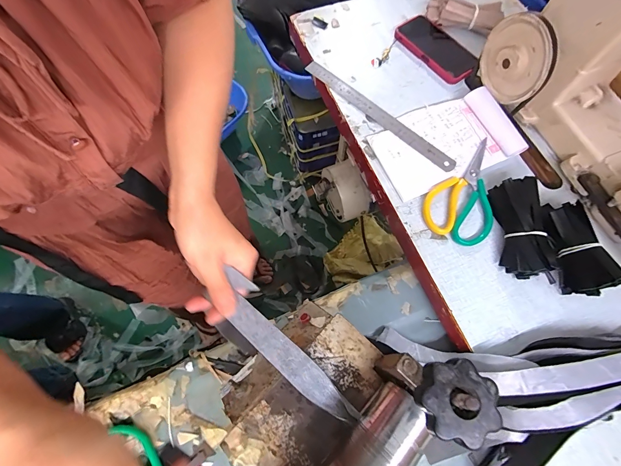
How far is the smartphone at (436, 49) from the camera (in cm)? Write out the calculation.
Edge pixels: (402, 23), (469, 76)
Real size across the view ≈ 16.5 cm
Apparent size = √((469 - 402)² + (76 - 23)²) = 85 px
Focal length ≈ 310 px
Distance = focal length × real size / apparent size = 310 × 16.5 / 85 = 60.2 cm
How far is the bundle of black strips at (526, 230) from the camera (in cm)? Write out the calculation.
Edge pixels: (511, 178), (527, 279)
Real size across the view ≈ 14.8 cm
Apparent size = √((527 - 511)² + (279 - 178)²) = 102 px
Distance = focal length × real size / apparent size = 310 × 14.8 / 102 = 45.0 cm
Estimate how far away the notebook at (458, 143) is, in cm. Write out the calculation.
Edge pixels: (382, 167), (507, 115)
Real size across the view ≈ 22.8 cm
Apparent size = √((507 - 382)² + (167 - 115)²) = 135 px
Distance = focal length × real size / apparent size = 310 × 22.8 / 135 = 52.4 cm
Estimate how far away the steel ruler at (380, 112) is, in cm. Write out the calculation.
Edge pixels: (308, 65), (453, 169)
Real size across the view ≈ 31.4 cm
Apparent size = √((453 - 308)² + (169 - 65)²) = 178 px
Distance = focal length × real size / apparent size = 310 × 31.4 / 178 = 54.7 cm
